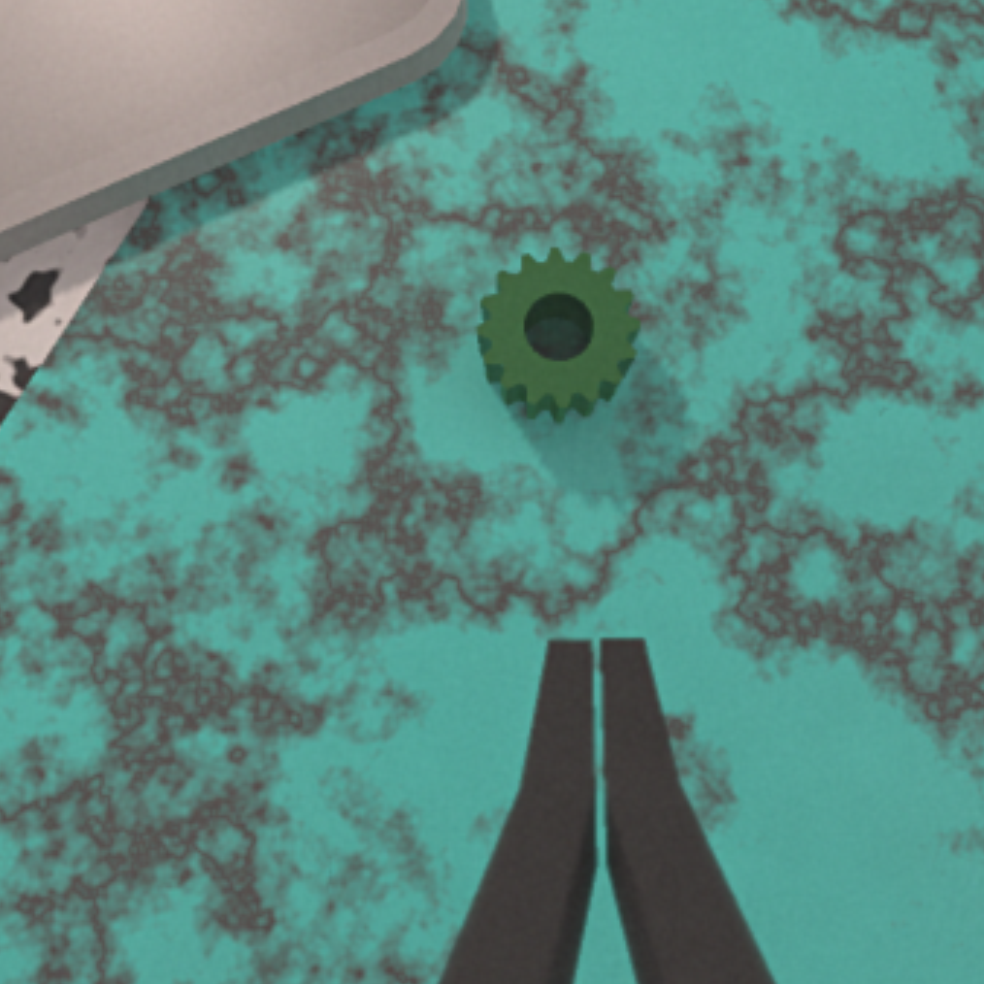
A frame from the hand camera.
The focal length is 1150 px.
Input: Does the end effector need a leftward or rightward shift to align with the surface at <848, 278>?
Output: right
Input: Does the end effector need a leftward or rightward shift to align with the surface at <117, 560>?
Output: left
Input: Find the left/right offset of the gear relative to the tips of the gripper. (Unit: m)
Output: 0.003 m left
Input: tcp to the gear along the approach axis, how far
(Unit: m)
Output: 0.113 m
